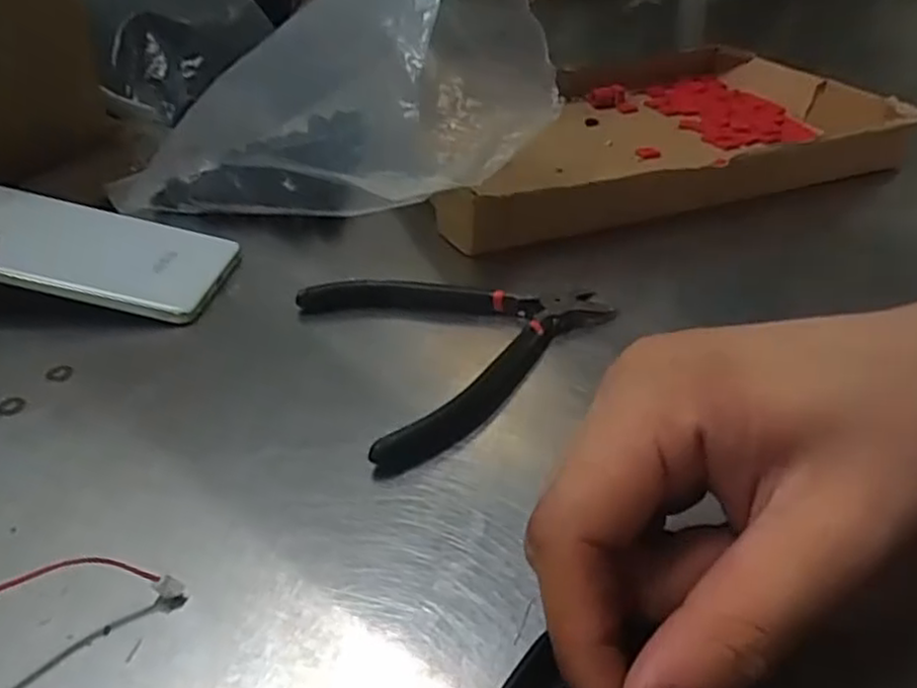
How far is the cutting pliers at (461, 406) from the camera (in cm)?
33.6
